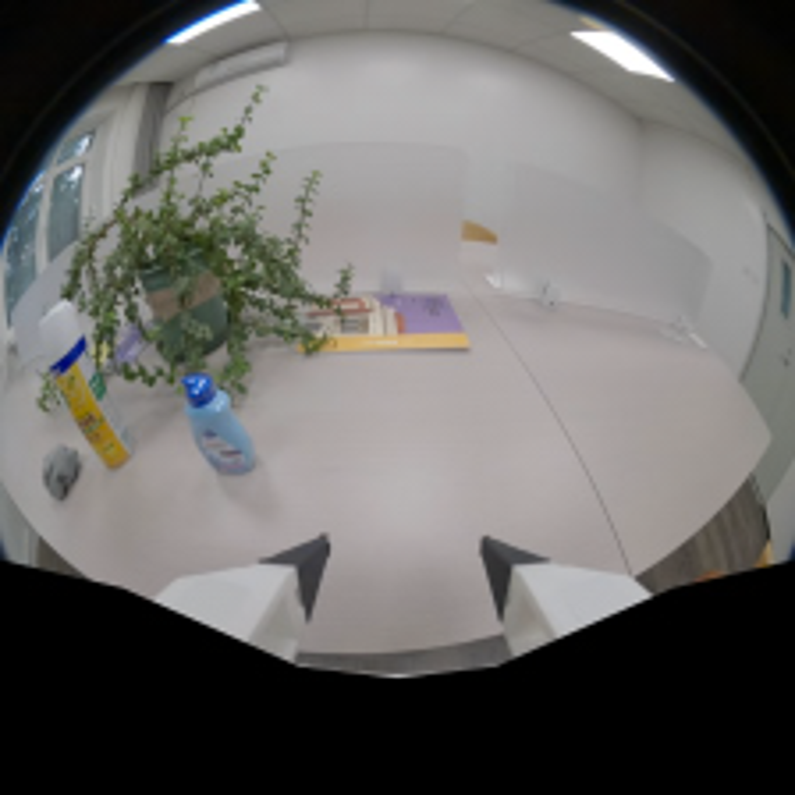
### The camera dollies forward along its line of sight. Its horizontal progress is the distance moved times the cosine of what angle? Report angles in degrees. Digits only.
42

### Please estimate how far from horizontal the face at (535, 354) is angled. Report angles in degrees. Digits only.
0

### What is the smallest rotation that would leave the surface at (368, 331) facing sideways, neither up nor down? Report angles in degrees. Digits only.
88

